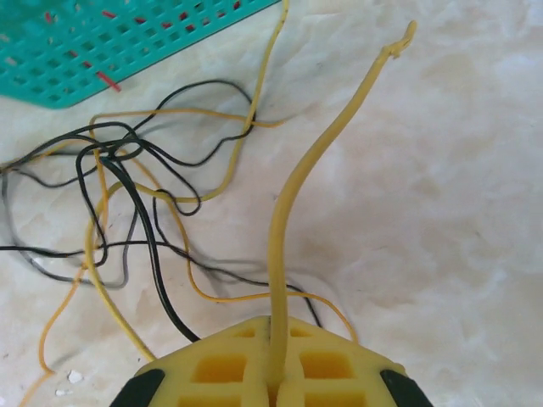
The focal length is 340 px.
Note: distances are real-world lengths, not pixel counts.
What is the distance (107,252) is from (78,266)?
0.020m

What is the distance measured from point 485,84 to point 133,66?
0.213 meters

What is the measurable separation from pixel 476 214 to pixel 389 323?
72mm

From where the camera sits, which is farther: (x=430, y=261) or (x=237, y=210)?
(x=237, y=210)

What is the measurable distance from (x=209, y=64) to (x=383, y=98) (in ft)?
0.371

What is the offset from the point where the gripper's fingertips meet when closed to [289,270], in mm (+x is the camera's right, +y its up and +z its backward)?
(9, 1, -87)

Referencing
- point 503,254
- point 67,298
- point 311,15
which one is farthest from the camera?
point 311,15

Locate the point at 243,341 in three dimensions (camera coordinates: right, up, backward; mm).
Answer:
(-6, -30, -75)

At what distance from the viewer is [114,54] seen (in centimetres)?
19.1

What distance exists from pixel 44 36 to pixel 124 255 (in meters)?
0.119

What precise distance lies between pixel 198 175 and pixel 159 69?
0.274 ft

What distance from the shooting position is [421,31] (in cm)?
20.2

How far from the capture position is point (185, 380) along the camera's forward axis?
60 mm

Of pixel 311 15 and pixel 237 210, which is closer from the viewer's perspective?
pixel 237 210

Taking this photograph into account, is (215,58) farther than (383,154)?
Yes

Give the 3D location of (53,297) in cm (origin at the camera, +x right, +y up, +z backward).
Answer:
(-13.0, -5.4, -19.7)

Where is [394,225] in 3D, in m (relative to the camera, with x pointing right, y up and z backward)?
(0.066, -0.010, -0.178)

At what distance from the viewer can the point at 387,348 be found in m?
0.165

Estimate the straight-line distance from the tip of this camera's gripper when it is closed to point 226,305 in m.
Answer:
0.093

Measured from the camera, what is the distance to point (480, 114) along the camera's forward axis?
0.185 metres

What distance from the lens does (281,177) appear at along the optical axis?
0.635 ft

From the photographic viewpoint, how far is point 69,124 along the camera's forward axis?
0.737 ft

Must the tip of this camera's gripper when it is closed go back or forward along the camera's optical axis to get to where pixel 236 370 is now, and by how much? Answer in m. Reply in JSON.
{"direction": "back", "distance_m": 0.022}

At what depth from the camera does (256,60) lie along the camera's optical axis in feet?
0.703

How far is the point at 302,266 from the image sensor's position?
0.590ft

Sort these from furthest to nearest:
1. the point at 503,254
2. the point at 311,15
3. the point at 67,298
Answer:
the point at 311,15 > the point at 67,298 > the point at 503,254

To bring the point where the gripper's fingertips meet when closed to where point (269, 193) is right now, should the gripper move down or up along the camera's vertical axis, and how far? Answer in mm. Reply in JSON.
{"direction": "up", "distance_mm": 43}
